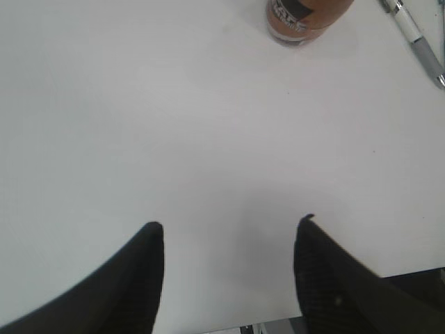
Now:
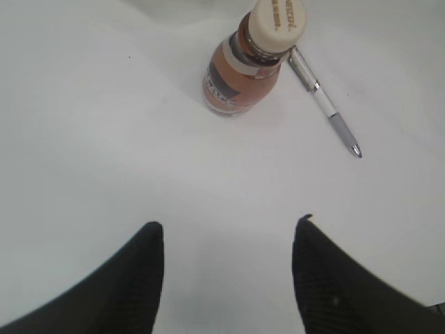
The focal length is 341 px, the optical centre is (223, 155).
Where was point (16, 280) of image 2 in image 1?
[92, 208]
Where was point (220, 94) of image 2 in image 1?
[288, 16]
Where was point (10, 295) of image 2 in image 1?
[87, 221]
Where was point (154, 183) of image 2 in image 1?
[216, 118]
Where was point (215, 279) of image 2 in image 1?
[278, 215]
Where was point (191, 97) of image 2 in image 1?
[254, 25]
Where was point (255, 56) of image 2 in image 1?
out of view
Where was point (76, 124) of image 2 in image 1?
[138, 58]
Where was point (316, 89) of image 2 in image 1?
[397, 9]
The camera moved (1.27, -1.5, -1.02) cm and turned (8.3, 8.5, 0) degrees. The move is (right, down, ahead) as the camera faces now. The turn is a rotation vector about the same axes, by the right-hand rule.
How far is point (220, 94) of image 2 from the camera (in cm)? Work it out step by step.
In image 1: (288, 16)
Lens distortion: small
Corrected for the turn = (288, 16) rotated by (-8.3, -8.5, 0) degrees = (235, 73)
Shift in y = 73 - 94 = -21 px
Pixels from centre = 73 - 155 = -82 px
Depth = (focal length × move down - pixels from centre × move ahead) / shift = (341 × (-1.5) - (-82) × (-1.02)) / (-21) = (-511.5 - 83.64) / (-21) = -595.14 / (-21) = 28.3 cm
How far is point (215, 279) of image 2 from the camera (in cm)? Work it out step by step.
In image 1: (278, 215)
Lens distortion: small
Corrected for the turn = (278, 215) rotated by (-8.3, -8.5, 0) degrees = (228, 267)
Shift in x = 228 - 215 = 13 px
Pixels from centre = 228 - 223 = 5 px
Depth = (focal length × move right - pixels from centre × move ahead) / shift = (341 × 1.27 - 5 × (-1.02)) / 13 = (433.07 - (-5.1)) / 13 = 438.17 / 13 = 33.7 cm
